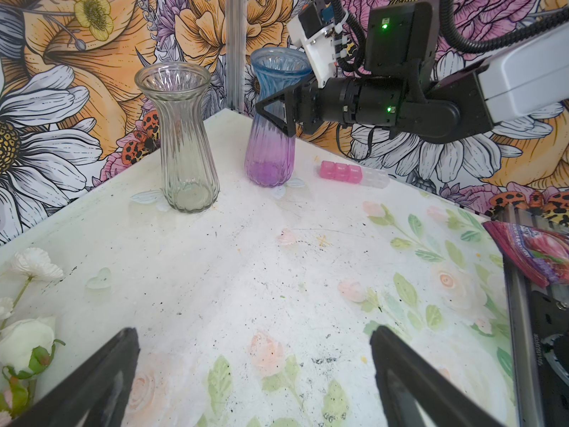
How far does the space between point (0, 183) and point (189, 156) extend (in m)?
0.289

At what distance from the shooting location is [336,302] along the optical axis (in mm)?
375

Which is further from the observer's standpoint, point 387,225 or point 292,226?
point 387,225

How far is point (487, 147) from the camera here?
54.3 centimetres

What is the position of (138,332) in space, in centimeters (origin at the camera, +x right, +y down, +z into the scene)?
(-19.2, 14.6, 29.7)

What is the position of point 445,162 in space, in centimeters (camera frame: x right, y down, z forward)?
(36.2, -11.1, 59.4)

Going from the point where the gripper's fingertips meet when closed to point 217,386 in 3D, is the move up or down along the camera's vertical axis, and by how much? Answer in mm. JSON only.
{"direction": "down", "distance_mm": 143}

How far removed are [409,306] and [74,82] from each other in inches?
24.63

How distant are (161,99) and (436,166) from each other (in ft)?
1.981

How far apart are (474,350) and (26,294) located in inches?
24.59

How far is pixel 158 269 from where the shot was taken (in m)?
0.354

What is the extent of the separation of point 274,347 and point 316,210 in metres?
0.251

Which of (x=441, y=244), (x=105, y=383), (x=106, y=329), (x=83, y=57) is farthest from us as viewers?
(x=441, y=244)

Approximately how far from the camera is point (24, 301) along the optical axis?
29.1 centimetres

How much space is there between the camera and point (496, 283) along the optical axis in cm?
44.6

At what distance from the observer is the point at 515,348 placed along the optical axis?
38.0 cm

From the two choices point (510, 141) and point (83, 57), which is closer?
point (83, 57)

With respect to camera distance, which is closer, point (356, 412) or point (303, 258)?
point (356, 412)

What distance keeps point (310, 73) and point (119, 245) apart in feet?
1.291

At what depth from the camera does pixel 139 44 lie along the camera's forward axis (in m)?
0.415

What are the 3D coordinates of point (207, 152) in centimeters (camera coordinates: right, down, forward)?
(-12.9, -9.4, 38.1)

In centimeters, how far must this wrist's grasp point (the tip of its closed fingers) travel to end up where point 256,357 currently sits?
24.7

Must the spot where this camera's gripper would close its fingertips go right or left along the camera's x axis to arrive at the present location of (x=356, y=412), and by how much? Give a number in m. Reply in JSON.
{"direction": "right", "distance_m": 0.094}

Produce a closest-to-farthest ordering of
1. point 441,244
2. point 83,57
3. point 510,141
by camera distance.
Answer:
1. point 83,57
2. point 441,244
3. point 510,141

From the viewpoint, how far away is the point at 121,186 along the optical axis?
0.444 metres

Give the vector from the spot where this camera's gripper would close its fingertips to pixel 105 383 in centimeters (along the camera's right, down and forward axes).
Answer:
(-4.4, 0.2, -2.4)

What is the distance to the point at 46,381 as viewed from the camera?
0.251 metres
